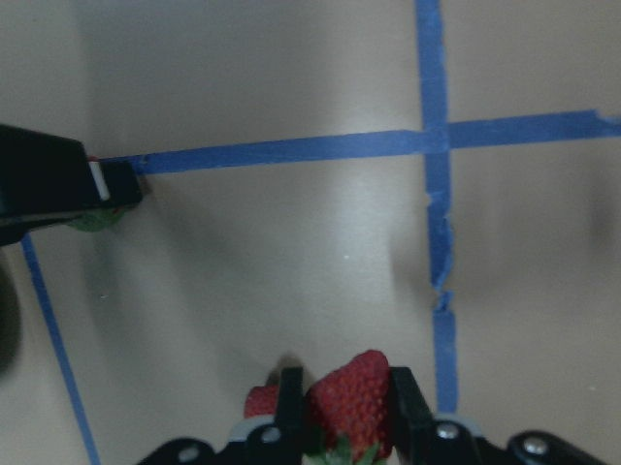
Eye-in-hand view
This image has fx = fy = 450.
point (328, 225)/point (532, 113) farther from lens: point (328, 225)
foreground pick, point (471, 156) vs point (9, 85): point (471, 156)
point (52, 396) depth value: 30.5cm
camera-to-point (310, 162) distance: 19.4cm
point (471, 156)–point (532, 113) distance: 2.5cm
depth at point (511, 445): 10.6cm
